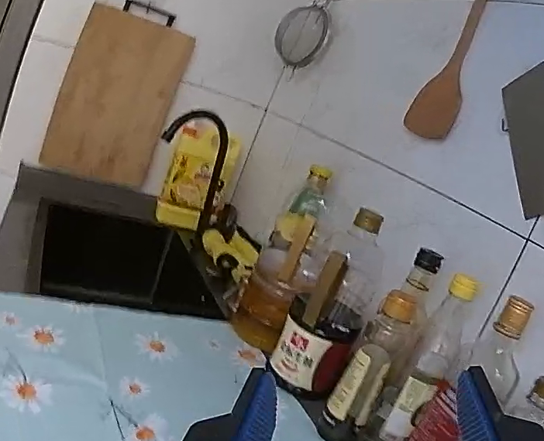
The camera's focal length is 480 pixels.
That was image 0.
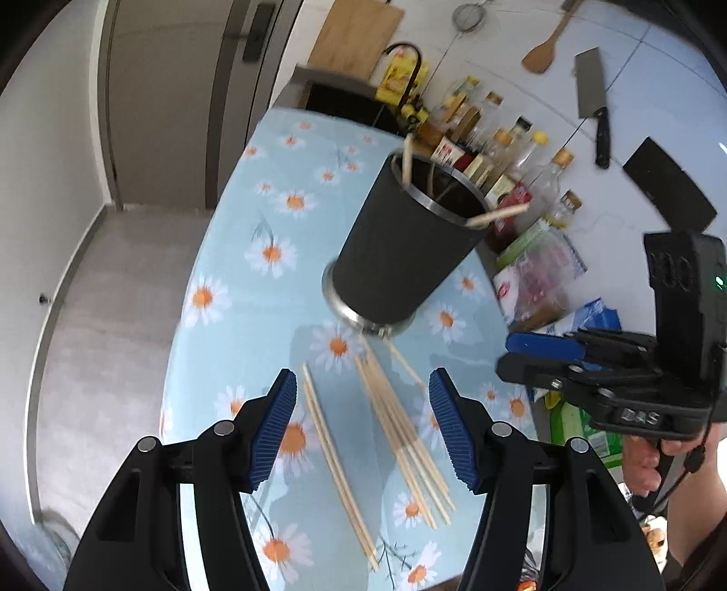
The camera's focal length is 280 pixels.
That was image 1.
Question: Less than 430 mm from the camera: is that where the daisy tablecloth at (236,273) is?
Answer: Yes

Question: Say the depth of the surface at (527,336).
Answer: Approximately 176 mm

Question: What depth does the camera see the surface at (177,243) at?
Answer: Approximately 1216 mm

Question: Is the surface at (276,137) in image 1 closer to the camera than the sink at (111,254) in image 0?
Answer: Yes

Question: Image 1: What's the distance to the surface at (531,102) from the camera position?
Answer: Approximately 438 mm

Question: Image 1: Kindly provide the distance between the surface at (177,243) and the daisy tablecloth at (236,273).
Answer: Approximately 1296 mm

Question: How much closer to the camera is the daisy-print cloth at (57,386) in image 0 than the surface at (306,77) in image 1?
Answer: 337 mm

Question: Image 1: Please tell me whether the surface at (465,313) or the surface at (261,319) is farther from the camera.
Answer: The surface at (465,313)

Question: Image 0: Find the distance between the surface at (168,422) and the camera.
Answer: Approximately 474 mm

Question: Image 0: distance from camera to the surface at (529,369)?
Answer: Approximately 438 mm

